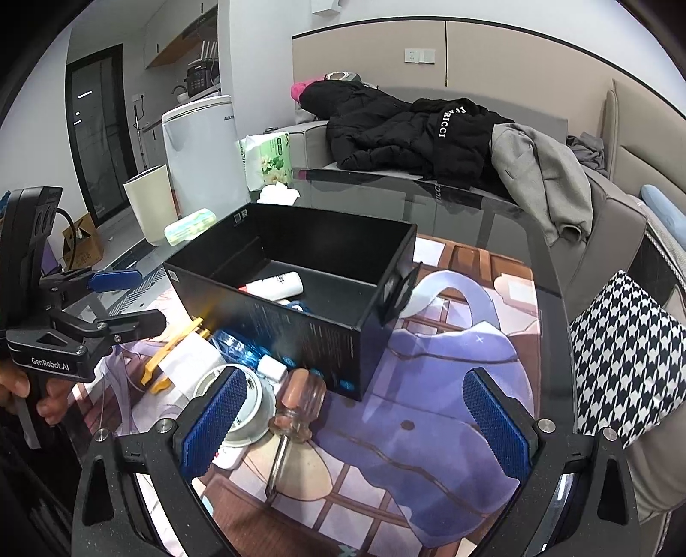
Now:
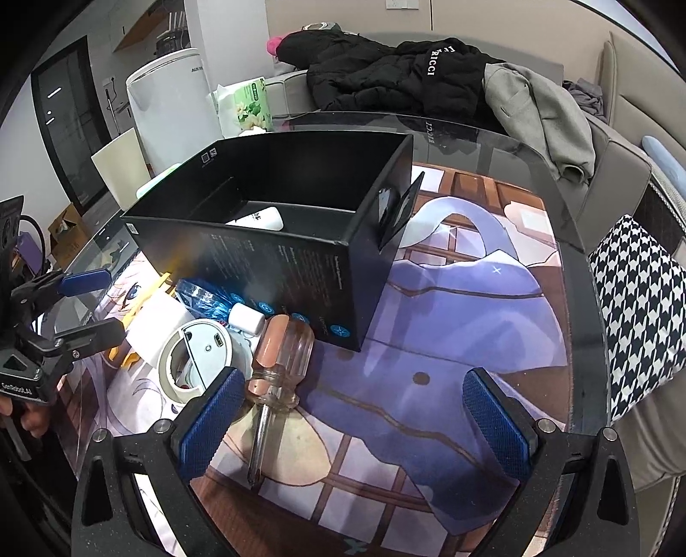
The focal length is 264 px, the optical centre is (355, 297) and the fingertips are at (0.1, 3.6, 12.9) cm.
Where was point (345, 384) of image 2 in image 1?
[347, 425]
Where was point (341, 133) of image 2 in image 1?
[358, 217]
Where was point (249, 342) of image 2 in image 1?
[272, 386]
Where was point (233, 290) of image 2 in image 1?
[262, 344]
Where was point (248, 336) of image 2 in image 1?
[272, 382]
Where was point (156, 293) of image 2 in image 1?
[191, 335]
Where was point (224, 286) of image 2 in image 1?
[254, 340]
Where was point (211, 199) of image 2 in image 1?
[239, 255]
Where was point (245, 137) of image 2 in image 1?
[274, 205]
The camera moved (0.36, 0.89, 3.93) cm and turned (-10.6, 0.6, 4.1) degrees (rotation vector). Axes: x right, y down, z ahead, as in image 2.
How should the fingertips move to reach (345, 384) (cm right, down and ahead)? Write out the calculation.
In image 1: (347, 425)
Lens distortion: too large to triangulate
Depth by eye ≈ 12.7 cm
Right of the camera ≈ -0.5 cm
Down from the camera ≈ 4.4 cm
Offset = (right, down, depth) - fingertips = (-0.5, 4.4, 12.7) - (0.1, 3.6, 12.9) = (-0.6, 0.8, -0.2) cm
Between the fingers? yes
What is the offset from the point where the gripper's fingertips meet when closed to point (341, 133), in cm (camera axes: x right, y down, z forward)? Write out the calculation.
In image 1: (358, 217)
Lens distortion: too large to triangulate
Depth by eye ≈ 15.9 cm
Right of the camera ≈ -1.0 cm
Down from the camera ≈ -11.5 cm
Offset = (right, down, depth) - fingertips = (-1.0, -11.5, 15.9) - (0.1, 3.6, 12.9) = (-1.1, -15.1, 3.0) cm
Between the fingers? no
